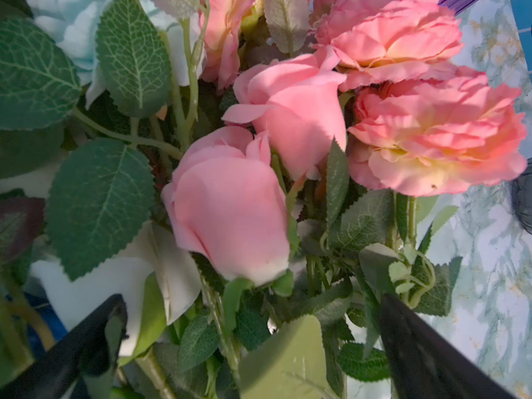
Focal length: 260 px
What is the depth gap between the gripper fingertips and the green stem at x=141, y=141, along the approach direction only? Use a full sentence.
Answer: The forward offset of the green stem at x=141, y=141 from the gripper's fingertips along the gripper's axis is 32 millimeters.
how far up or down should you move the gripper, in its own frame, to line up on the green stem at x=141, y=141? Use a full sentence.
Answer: The up/down offset of the green stem at x=141, y=141 from the tool axis, in the end effector's frame, is 49 millimeters up.
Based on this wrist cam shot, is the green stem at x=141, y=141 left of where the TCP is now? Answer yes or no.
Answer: Yes
